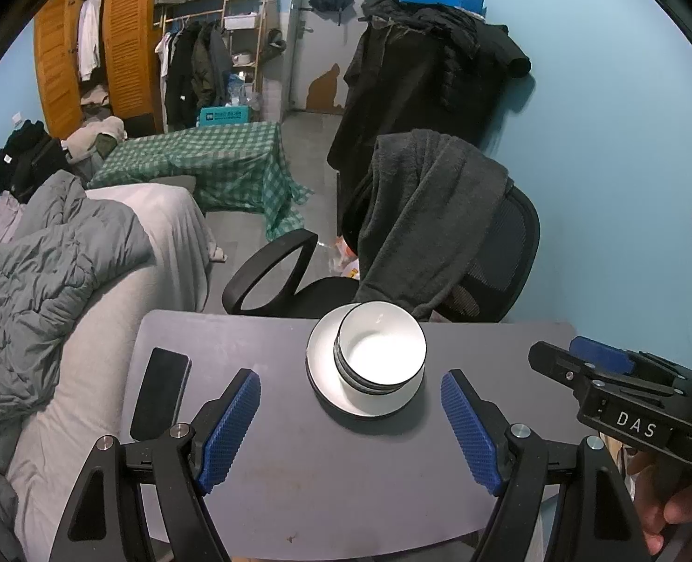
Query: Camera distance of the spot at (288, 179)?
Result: ~166.7 cm
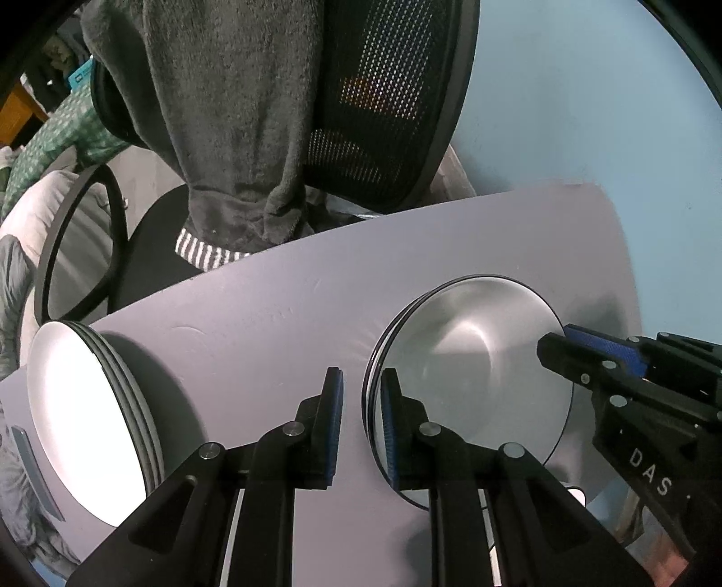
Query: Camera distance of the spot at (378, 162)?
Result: ~23.5 cm
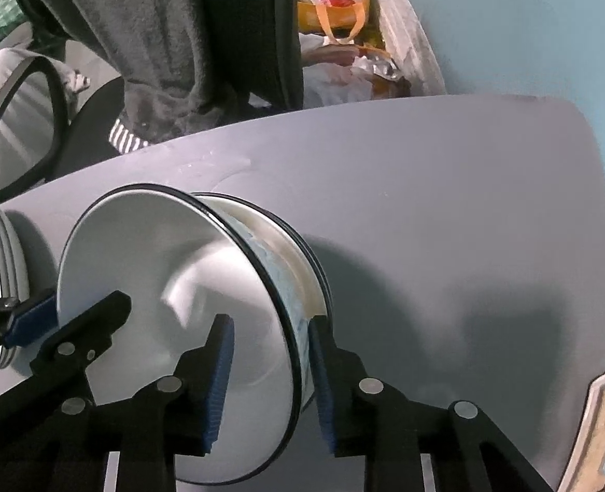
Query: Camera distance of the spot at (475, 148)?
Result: ~18.4 cm
